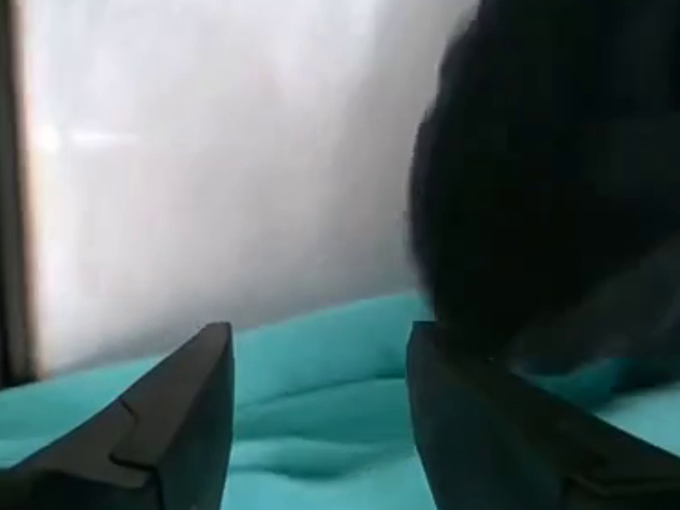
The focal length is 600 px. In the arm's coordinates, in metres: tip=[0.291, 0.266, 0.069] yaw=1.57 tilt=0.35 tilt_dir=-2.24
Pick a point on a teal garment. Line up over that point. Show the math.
Teal garment: at (338, 406)
Where the gripper would land: (360, 284)
Error right in the image ≈ -0.003 m
Error up in the image ≈ -0.029 m
Image right, in the arm's axes = (cos(yaw), sin(yaw)) = (cos(1.57), sin(1.57)) = (0.001, 1.000)
Image up, in the arm's axes = (-sin(yaw), cos(yaw)) = (-1.000, 0.001)
Move = error right * image right + error up * image up = -0.003 * (0.001, 1.000) + (-0.029) * (-1.000, 0.001) = (0.029, -0.003) m
Goal = tip + move = (0.291, 0.266) + (0.029, -0.003) = (0.320, 0.263) m
Distance to move = sqrt(0.029^2 + (-0.003)^2) = 0.029 m
Lined up before moving (within 0.02 m)? 0.029 >= 0.02, so no
